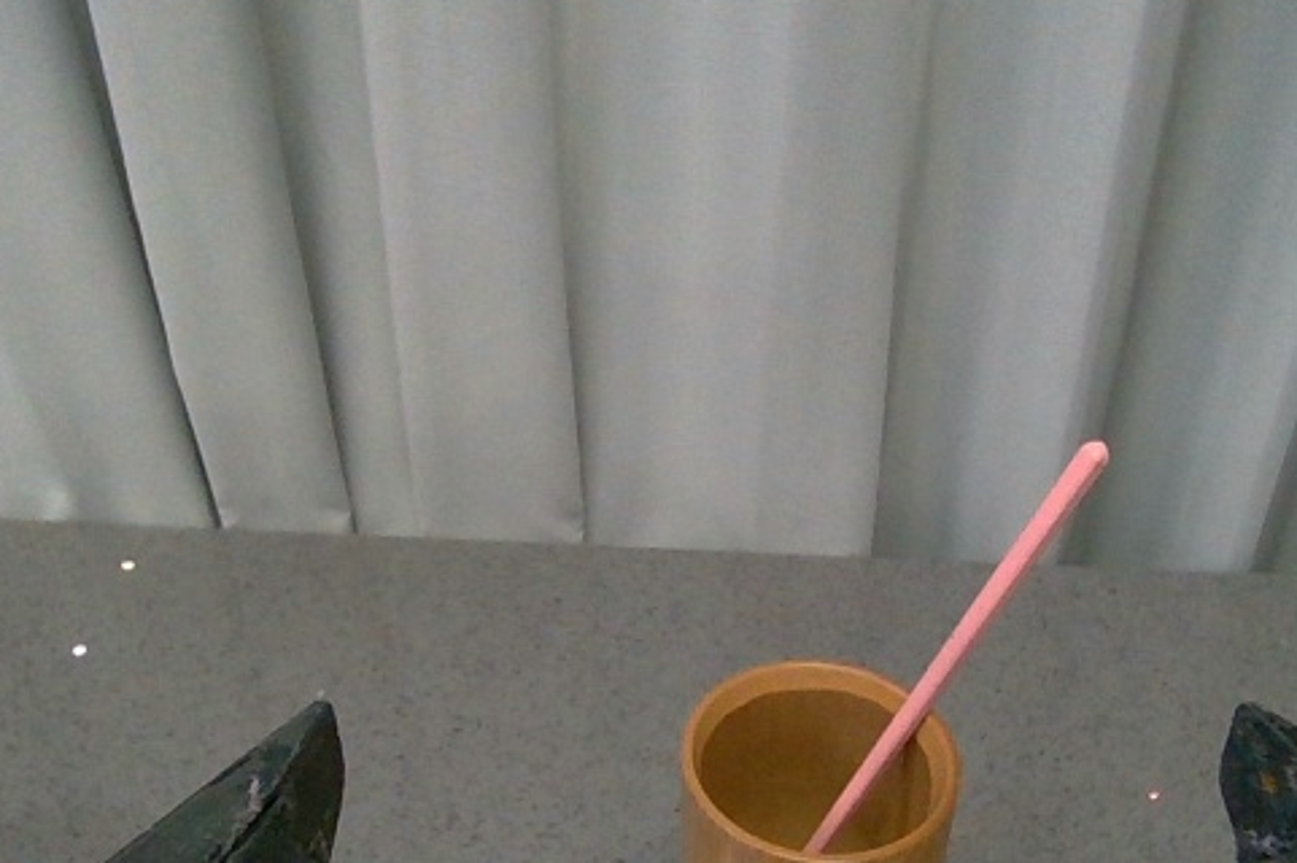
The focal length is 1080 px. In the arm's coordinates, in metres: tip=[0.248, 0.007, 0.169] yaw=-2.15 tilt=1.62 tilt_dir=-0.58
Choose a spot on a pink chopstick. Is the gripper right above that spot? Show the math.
Pink chopstick: pixel (1088, 465)
Where the gripper would land: below the image
Offset right in the image ≈ 0.105 m
Offset up in the image ≈ 0.190 m
Image right, in the arm's axes = (cos(yaw), sin(yaw)) = (cos(-2.15), sin(-2.15)) = (-0.547, -0.837)
Image up, in the arm's axes = (-sin(yaw), cos(yaw)) = (0.837, -0.547)
Move = offset right × image right + offset up × image up = 0.105 × (-0.547, -0.837) + 0.190 × (0.837, -0.547) = (0.102, -0.192) m
New position = tip + move = (0.248, 0.007) + (0.102, -0.192) = (0.350, -0.185) m
Length of the move = √(0.102² + (-0.192)²) = 0.217 m
Lined up (within 0.02 m)? 0.217 ≥ 0.02, so no
